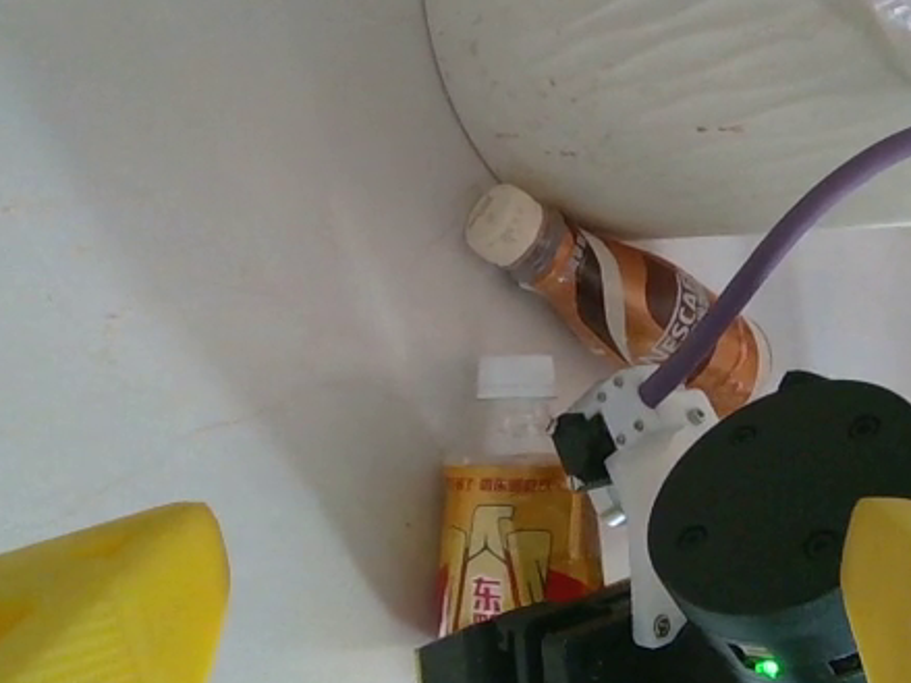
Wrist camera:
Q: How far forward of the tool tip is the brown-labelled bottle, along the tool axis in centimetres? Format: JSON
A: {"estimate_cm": 23.4}
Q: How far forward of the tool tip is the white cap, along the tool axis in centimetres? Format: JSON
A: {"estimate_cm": 19.4}
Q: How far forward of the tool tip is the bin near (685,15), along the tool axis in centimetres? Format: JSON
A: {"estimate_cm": 17.4}
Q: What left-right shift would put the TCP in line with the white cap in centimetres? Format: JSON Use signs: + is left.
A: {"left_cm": 0.5}
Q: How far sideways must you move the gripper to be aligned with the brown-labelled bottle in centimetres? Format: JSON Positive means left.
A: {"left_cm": -4.3}
